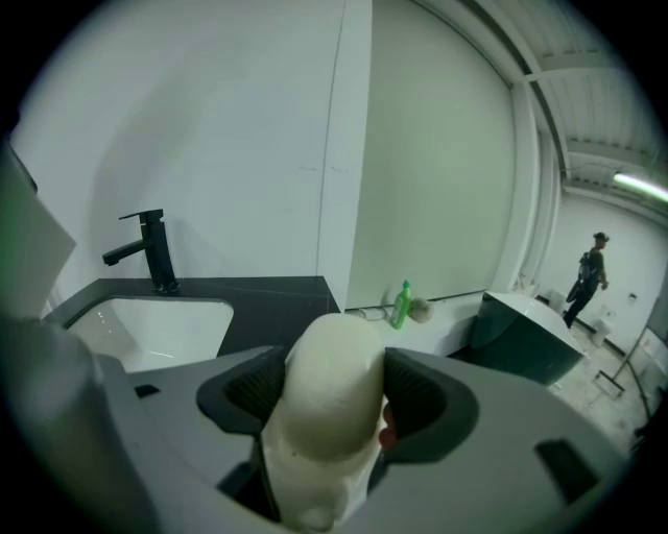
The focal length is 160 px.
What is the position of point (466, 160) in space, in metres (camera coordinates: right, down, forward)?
(0.701, -0.585, 0.598)

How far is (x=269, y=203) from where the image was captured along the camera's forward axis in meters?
0.318

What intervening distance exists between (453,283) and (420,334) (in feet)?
1.665

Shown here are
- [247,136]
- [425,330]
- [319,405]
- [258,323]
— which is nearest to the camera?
[319,405]

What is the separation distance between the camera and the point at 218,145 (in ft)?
0.782

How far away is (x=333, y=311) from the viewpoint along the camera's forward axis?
0.273m

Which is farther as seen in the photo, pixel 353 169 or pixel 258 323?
pixel 353 169

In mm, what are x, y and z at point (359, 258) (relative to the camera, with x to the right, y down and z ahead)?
(101, -44, 654)

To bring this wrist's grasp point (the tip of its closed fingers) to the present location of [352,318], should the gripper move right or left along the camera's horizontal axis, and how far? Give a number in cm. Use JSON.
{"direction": "right", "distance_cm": 1.8}

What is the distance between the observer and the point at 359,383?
7.5cm

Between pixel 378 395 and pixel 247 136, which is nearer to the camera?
pixel 378 395

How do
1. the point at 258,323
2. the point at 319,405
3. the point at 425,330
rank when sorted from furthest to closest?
1. the point at 425,330
2. the point at 258,323
3. the point at 319,405

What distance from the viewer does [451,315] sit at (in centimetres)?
80.8

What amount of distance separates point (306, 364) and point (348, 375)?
0.024 metres

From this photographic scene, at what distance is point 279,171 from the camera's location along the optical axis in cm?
29.8

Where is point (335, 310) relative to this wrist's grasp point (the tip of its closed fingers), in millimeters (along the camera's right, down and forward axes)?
(7, 22, 171)

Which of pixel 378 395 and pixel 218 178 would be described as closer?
pixel 378 395

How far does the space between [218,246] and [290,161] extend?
254 millimetres

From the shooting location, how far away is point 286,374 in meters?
0.082

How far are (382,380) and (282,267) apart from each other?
34.4cm

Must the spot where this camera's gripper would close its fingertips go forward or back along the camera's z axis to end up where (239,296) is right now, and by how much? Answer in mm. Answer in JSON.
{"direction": "forward", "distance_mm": 181}

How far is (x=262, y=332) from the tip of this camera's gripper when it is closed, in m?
0.151

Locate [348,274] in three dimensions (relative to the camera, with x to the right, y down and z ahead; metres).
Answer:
(0.035, 0.017, 0.432)

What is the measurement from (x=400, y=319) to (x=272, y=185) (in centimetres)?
70.6

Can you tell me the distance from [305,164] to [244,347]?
0.363 m

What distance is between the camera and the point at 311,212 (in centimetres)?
34.9

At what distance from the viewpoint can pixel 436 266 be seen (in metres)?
0.806
